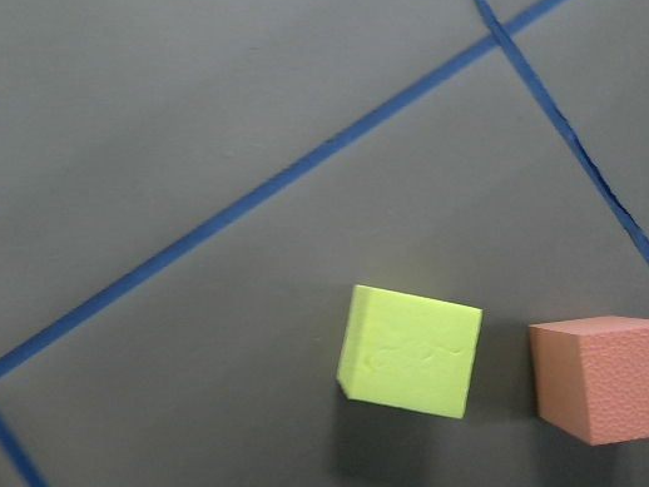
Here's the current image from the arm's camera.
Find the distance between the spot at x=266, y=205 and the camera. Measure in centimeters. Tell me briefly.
Seen from the camera, the spot at x=266, y=205 lies at a depth of 36.9 centimeters.

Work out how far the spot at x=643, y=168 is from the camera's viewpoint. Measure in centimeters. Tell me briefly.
The spot at x=643, y=168 has a depth from the camera of 39.2 centimeters.

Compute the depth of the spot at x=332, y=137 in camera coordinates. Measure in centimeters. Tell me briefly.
The spot at x=332, y=137 has a depth from the camera of 37.5 centimeters.

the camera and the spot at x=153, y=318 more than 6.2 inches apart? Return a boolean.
true

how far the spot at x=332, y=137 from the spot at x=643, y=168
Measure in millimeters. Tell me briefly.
Straight-line distance, the spot at x=332, y=137 to the spot at x=643, y=168: 208 millimeters.

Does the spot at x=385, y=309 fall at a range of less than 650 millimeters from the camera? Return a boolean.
true

